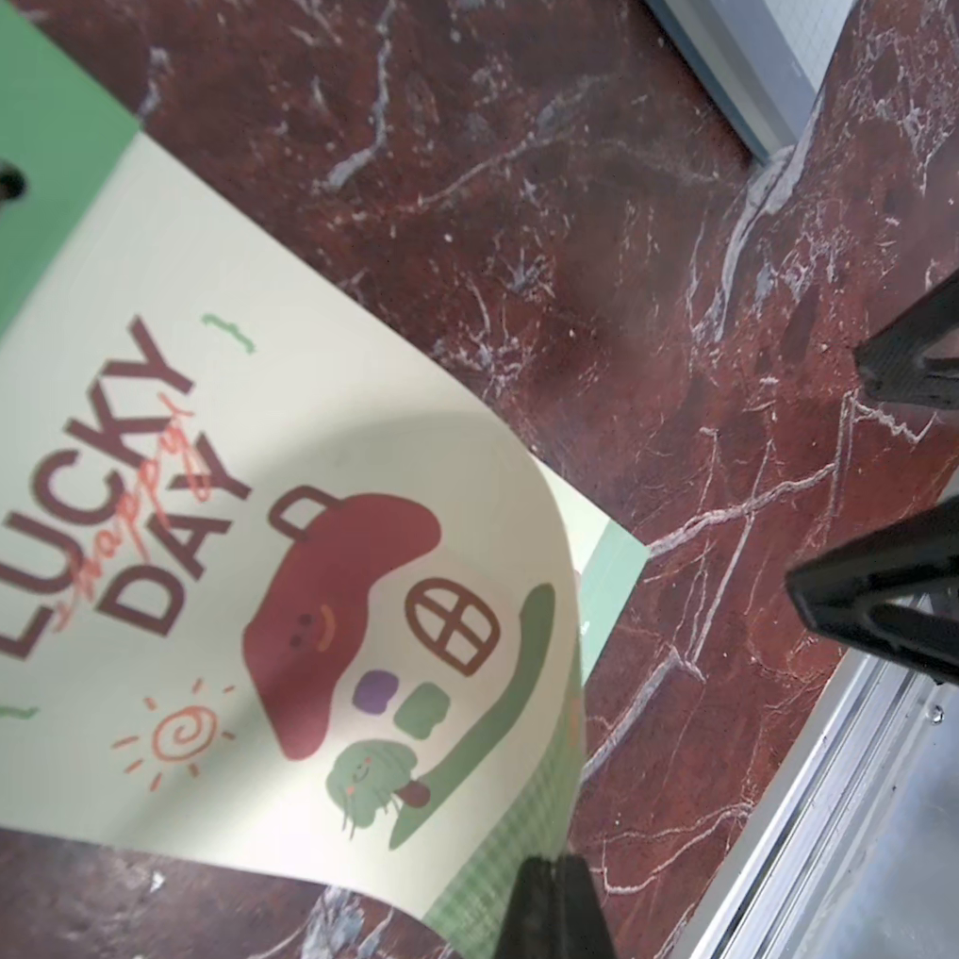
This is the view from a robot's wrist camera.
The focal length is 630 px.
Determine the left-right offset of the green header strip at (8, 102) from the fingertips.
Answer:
left by 77 mm
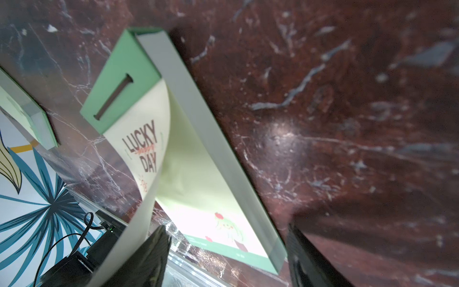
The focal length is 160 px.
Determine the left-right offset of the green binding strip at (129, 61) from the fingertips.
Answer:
left by 39 mm
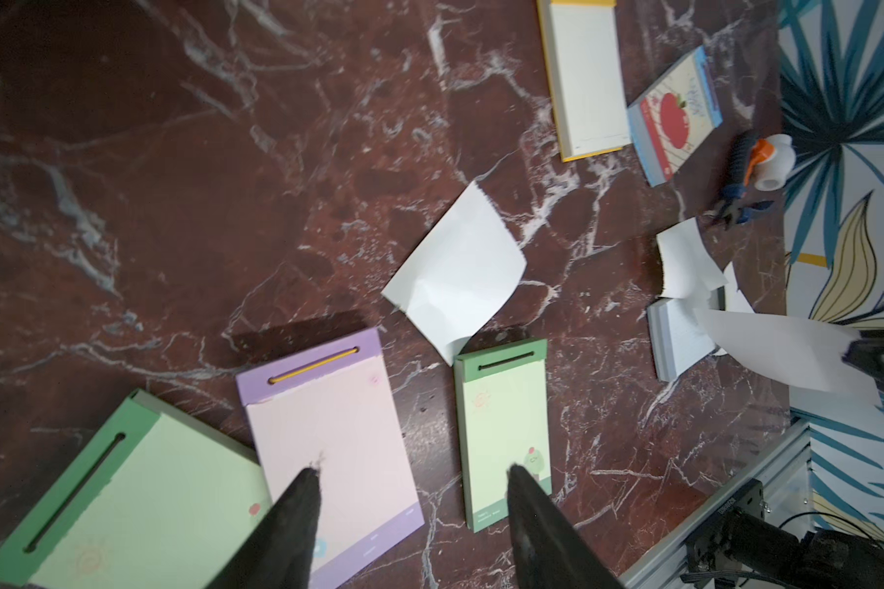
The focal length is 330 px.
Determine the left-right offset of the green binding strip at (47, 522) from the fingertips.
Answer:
left by 180 mm
